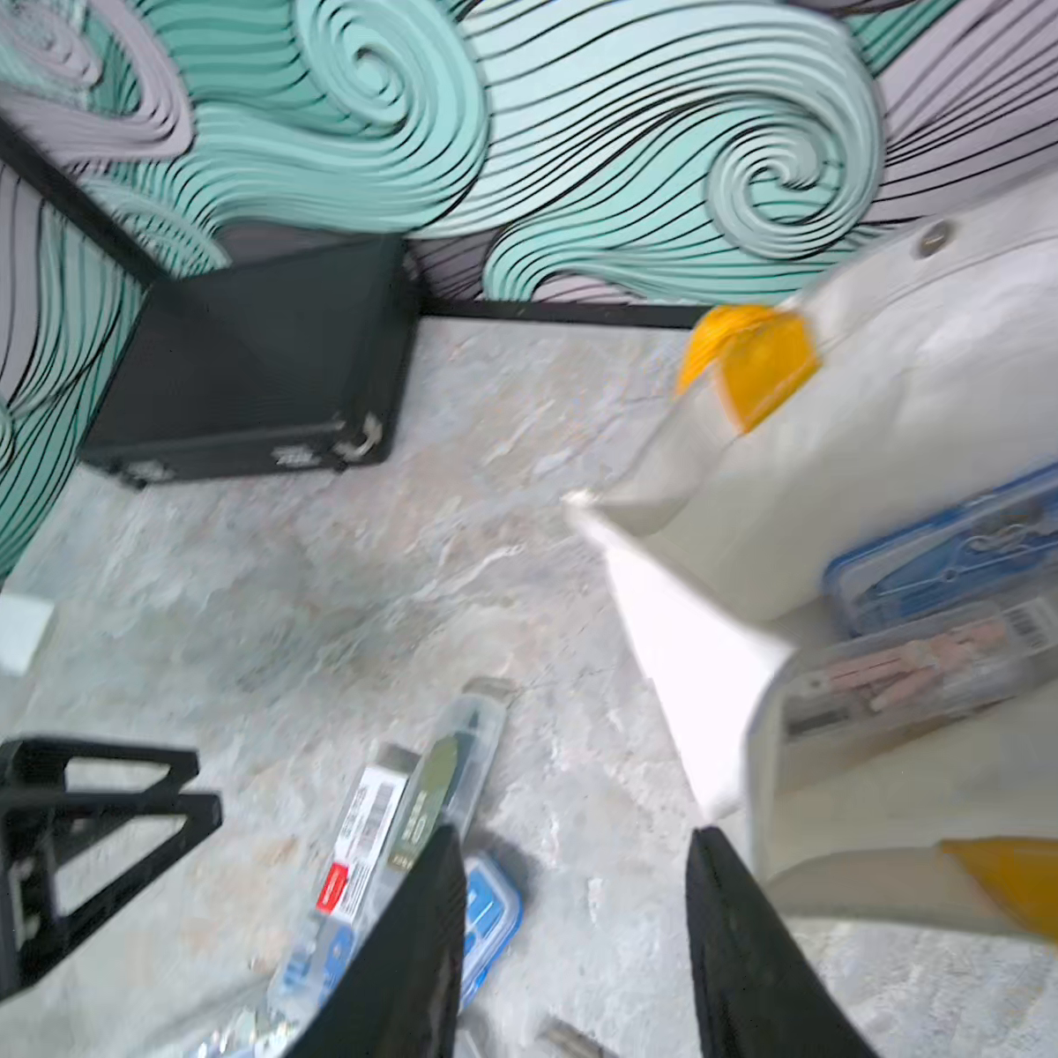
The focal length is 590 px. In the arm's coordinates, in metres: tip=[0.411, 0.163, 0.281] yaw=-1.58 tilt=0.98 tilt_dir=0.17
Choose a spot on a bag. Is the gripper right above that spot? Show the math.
Bag: pixel (986, 368)
Going straight down, the gripper lands at: (689, 867)
Error right in the image: about 0.146 m
Error up in the image: about 0.167 m
Image right, in the arm's axes = (cos(yaw), sin(yaw)) = (cos(-1.58), sin(-1.58)) = (-0.009, -1.000)
Image up, in the arm's axes = (-sin(yaw), cos(yaw)) = (1.000, -0.009)
Move = error right * image right + error up * image up = 0.146 * (-0.009, -1.000) + 0.167 * (1.000, -0.009) = (0.166, -0.148) m
Target = tip + move = (0.411, 0.163) + (0.166, -0.148) = (0.577, 0.015) m
Length of the move = sqrt(0.166^2 + (-0.148)^2) = 0.222 m
Lined up (within 0.02 m)? 0.222 >= 0.02, so no
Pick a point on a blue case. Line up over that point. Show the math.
Blue case: pixel (975, 540)
Going straight down, the gripper lands at: (689, 867)
Error right in the image: about 0.165 m
Error up in the image: about 0.141 m
Image right, in the arm's axes = (cos(yaw), sin(yaw)) = (cos(-1.58), sin(-1.58)) = (-0.009, -1.000)
Image up, in the arm's axes = (-sin(yaw), cos(yaw)) = (1.000, -0.009)
Move = error right * image right + error up * image up = 0.165 * (-0.009, -1.000) + 0.141 * (1.000, -0.009) = (0.140, -0.166) m
Target = tip + move = (0.411, 0.163) + (0.140, -0.166) = (0.551, -0.003) m
Length of the move = sqrt(0.140^2 + (-0.166)^2) = 0.217 m
Lined up to begin with (within 0.02 m)? 0.217 >= 0.02, so no
